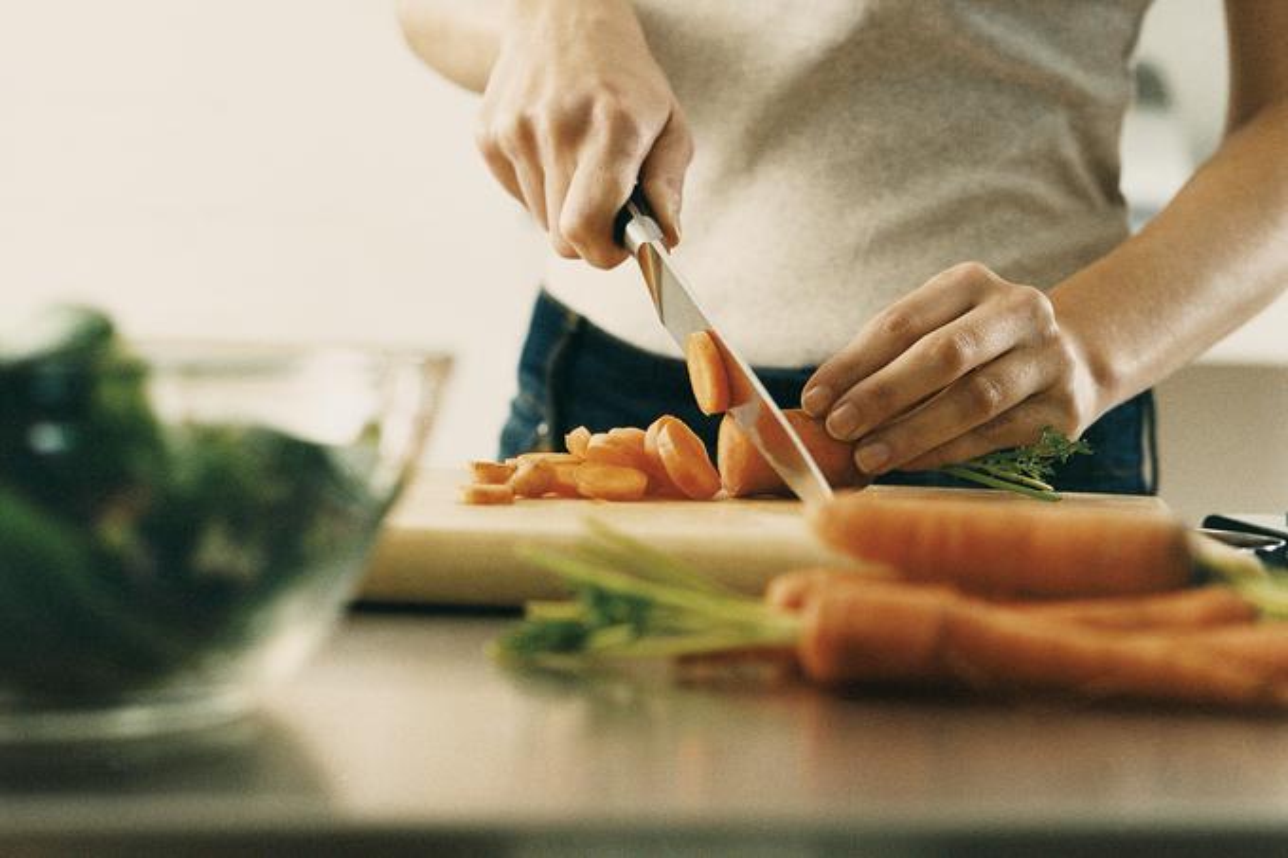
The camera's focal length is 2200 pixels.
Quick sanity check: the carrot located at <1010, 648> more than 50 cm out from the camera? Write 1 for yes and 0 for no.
1
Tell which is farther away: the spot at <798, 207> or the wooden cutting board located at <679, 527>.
the spot at <798, 207>
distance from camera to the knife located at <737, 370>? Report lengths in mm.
1139 mm
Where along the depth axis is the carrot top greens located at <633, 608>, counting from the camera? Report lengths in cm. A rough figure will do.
73 cm
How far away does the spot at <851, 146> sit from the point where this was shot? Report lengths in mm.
1486 mm
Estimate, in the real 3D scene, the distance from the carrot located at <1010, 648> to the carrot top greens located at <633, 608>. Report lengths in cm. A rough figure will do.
13 cm
